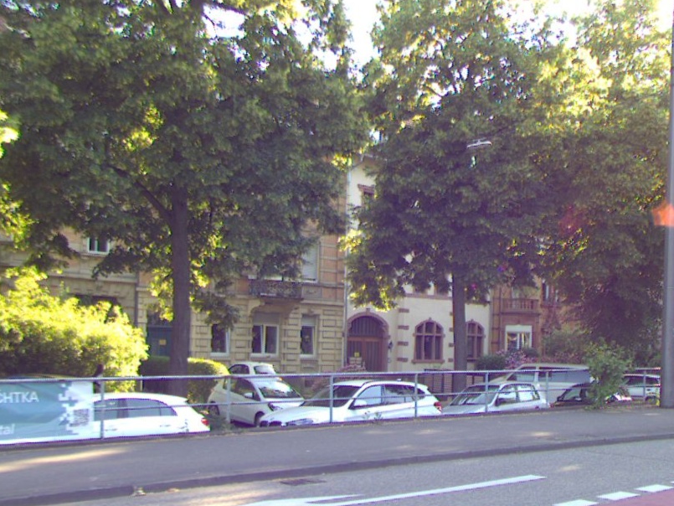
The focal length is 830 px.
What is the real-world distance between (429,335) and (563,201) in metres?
20.8

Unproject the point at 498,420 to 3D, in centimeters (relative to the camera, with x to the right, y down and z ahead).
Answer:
(289, 288, 1458)

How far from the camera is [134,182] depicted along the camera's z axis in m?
22.3

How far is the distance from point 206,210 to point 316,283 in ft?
57.0

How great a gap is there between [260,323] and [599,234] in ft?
57.8

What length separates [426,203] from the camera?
1050 inches

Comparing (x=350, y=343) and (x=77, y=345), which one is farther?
(x=350, y=343)

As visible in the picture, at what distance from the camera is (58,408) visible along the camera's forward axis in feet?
35.7

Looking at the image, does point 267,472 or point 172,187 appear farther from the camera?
point 172,187

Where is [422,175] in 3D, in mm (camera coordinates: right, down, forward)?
(2702, -2312, 26436)

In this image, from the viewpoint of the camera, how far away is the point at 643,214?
28.2 m

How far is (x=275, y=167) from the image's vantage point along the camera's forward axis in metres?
20.2

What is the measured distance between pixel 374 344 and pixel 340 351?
123 inches

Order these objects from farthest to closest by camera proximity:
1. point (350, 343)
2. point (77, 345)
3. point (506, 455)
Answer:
point (350, 343), point (77, 345), point (506, 455)

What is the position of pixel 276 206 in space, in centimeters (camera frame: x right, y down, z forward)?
(-136, -101, 1935)

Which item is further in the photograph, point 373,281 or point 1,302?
point 373,281

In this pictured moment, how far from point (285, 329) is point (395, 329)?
7350 millimetres

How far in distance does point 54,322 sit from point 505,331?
102 ft

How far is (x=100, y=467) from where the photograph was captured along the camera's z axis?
9160mm

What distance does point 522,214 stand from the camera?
1022 inches

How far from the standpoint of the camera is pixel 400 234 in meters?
26.7

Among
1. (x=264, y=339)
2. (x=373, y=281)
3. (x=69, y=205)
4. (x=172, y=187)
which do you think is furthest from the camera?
(x=264, y=339)

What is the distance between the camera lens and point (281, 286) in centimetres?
3880
